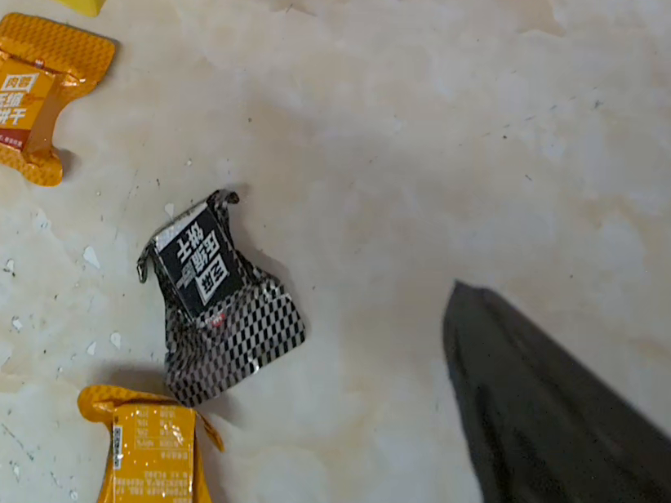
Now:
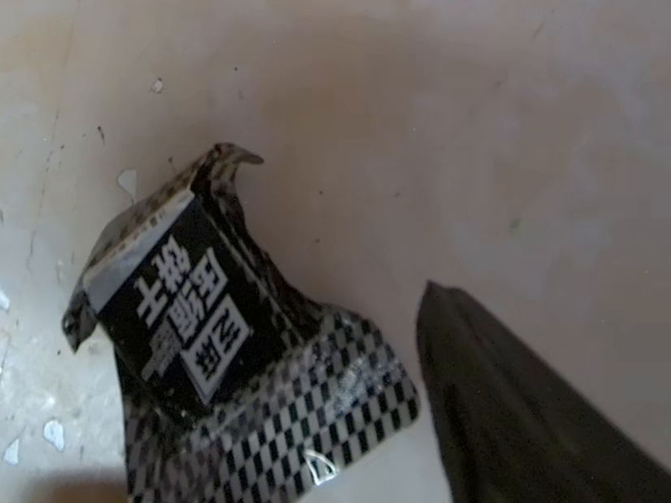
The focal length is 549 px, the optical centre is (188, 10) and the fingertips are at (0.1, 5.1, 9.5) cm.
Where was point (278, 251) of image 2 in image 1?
[243, 248]
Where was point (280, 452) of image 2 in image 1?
[237, 341]
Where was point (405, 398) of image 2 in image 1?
[298, 329]
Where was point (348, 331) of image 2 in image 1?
[275, 286]
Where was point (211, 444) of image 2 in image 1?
[204, 326]
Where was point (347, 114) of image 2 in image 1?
[280, 187]
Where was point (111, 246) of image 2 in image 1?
[161, 231]
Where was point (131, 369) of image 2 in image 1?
[171, 281]
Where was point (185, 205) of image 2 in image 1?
[203, 209]
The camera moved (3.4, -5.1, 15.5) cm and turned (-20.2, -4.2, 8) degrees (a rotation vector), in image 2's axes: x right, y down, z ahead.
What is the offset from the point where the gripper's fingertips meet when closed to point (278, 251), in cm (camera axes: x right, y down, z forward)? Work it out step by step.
Match in image 1: (243, 248)
Lens distortion: small
Corrected for the turn = (243, 248) rotated by (20.2, 4.2, -8) degrees = (296, 31)
Parallax in y = 31 - 251 = -220 px
Pixels from centre = 31 - 10 = 21 px
Depth = (focal length * move down - pixels from centre * move ahead) / parallax = (549 * (-5.1) - 21 * 15.5) / (-220) = (-2799.9 - 325.5) / (-220) = -3125.4 / (-220) = 14.2 cm
Right of the camera: about 2.3 cm
Down from the camera: about 5.8 cm
Offset = (right, down, depth) - fingertips = (2.3, 5.8, 14.2) - (0.1, 5.1, 9.5) = (2.2, 0.7, 4.7) cm
Between the fingers? no
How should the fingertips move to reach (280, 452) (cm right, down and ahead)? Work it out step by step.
Match in image 1: (237, 341)
Lens distortion: small
Corrected for the turn = (237, 341) rotated by (20.2, 4.2, -8) degrees = (297, 107)
Parallax in y = 107 - 452 = -345 px
Pixels from centre = 107 - 10 = 97 px
Depth = (focal length * move down - pixels from centre * move ahead) / parallax = (549 * (-5.1) - 97 * 15.5) / (-345) = (-2799.9 - 1503.5) / (-345) = -4303.4 / (-345) = 12.5 cm
Right of the camera: about 2.1 cm
Down from the camera: about 9.4 cm
Offset = (right, down, depth) - fingertips = (2.1, 9.4, 12.5) - (0.1, 5.1, 9.5) = (2.0, 4.3, 3.0) cm
Between the fingers? no
